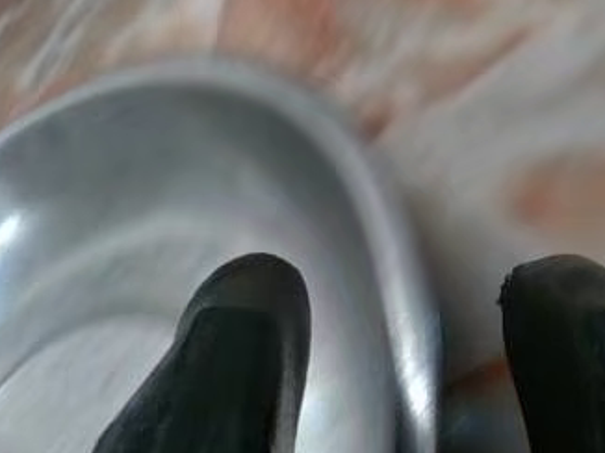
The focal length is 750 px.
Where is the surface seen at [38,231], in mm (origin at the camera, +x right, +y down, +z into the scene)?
(-73, 1, 209)

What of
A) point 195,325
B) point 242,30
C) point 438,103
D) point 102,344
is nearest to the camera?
point 195,325

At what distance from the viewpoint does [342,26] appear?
0.646 feet

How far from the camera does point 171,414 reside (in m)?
0.066

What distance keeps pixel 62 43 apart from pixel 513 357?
0.254 meters

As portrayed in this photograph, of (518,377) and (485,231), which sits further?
(485,231)

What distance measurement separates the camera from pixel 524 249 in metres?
0.129

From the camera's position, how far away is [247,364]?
0.072m

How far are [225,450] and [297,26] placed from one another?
0.163m

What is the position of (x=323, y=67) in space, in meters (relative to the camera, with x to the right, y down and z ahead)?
(0.005, -0.040, 0.190)

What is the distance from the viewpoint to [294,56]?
0.655ft

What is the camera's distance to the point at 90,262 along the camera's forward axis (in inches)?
7.85

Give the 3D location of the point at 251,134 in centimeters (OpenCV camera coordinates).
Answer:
(-1.1, -2.0, 16.6)

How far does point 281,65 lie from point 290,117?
54mm

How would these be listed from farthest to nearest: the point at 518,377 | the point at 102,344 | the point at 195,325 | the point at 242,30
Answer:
the point at 242,30
the point at 102,344
the point at 518,377
the point at 195,325

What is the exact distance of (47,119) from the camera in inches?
7.82

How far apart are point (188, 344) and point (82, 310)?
12.7 centimetres

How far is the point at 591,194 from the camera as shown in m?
0.128

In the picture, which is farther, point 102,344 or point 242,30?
point 242,30

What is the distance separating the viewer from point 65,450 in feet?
0.571

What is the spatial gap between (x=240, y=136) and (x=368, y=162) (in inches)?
1.48

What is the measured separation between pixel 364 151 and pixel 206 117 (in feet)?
0.149

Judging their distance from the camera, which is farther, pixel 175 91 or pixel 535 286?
pixel 175 91
